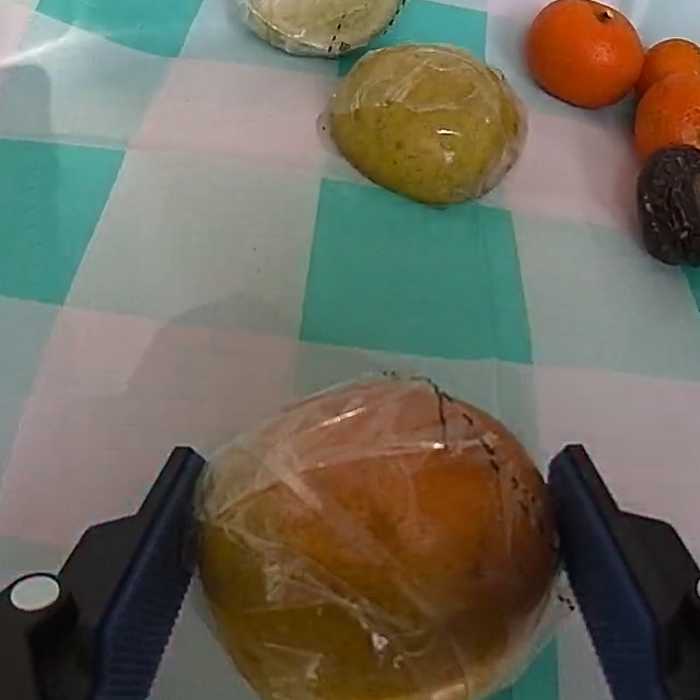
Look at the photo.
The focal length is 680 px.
The green fruit at (430, 124) and the plastic-wrapped yellow-red fruit at (375, 538) are 12.6 centimetres apart.
As for the plastic-wrapped yellow-red fruit at (375, 538) and the dark wrinkled fruit at (686, 198), the farther away is the dark wrinkled fruit.
In reality, the green fruit at (430, 124) is 5.6 centimetres wide.
